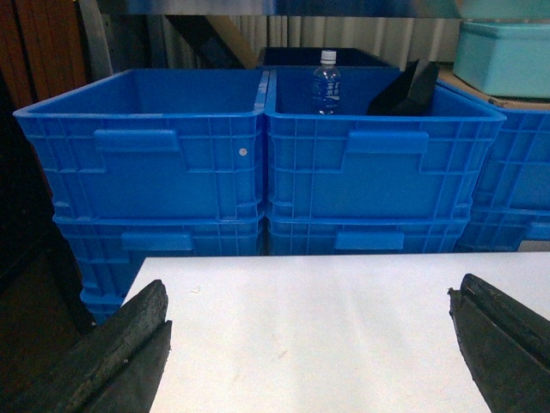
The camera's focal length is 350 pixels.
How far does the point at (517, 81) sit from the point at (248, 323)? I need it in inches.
I'd say 21.4 inches.
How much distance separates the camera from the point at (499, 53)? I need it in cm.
Maybe 52.8 centimetres.
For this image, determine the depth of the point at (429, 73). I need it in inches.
Estimated at 24.5 inches.
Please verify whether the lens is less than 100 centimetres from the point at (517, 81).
Yes.
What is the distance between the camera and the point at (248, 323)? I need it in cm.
About 41.3 centimetres.
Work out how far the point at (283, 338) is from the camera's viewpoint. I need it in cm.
Looks like 39.4 centimetres.
